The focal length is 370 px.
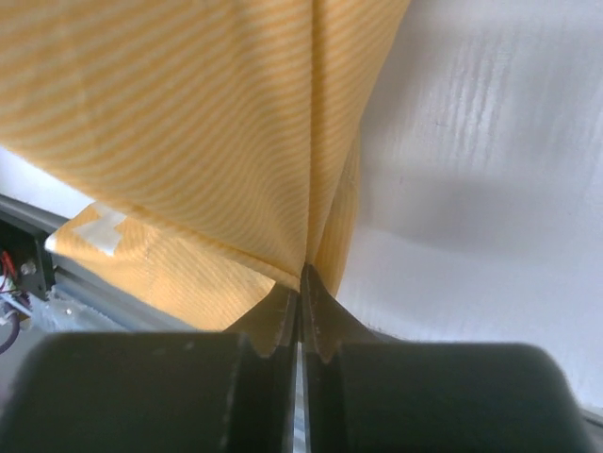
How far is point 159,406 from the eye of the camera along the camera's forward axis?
0.099 feet

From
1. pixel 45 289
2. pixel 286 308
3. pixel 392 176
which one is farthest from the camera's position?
pixel 45 289

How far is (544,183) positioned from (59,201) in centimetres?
31.9

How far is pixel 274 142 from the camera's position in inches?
4.14

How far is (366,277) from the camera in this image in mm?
167

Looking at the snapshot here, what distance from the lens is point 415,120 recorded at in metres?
0.14

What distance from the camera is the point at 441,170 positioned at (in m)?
0.14

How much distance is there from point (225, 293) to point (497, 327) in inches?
5.08

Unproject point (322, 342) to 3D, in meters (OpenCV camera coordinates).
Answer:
(0.004, 0.023, 0.074)

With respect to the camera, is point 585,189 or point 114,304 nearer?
point 585,189

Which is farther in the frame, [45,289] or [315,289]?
[45,289]

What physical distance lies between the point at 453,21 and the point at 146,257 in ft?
0.62

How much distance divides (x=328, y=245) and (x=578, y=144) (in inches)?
3.52

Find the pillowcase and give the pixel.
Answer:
(188, 123)

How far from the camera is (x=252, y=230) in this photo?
0.11m

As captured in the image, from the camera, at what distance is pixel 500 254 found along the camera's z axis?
0.444ft

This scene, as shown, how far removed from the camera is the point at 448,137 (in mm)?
133

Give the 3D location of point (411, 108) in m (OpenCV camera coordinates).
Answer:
(0.040, -0.044, 0.137)
